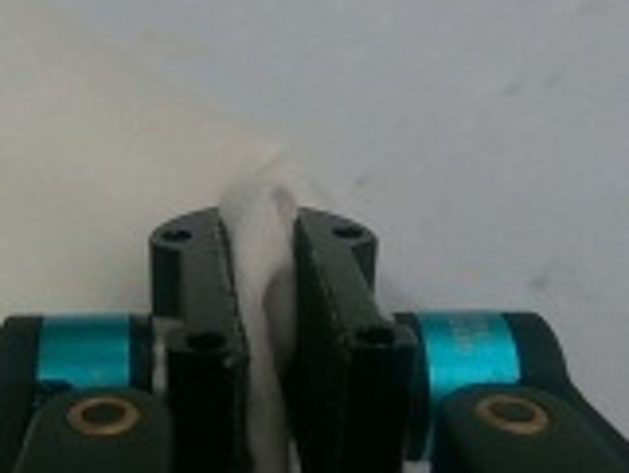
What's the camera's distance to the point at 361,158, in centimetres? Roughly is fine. 13 cm.
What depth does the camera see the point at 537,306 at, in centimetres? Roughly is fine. Roughly 12 cm from the viewpoint.
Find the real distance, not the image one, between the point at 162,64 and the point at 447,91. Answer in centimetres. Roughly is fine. Around 5 cm, point to point.
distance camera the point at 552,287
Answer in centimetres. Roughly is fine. About 12 cm from the camera.
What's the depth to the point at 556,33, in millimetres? Looks like 142 mm.
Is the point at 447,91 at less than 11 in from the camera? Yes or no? yes
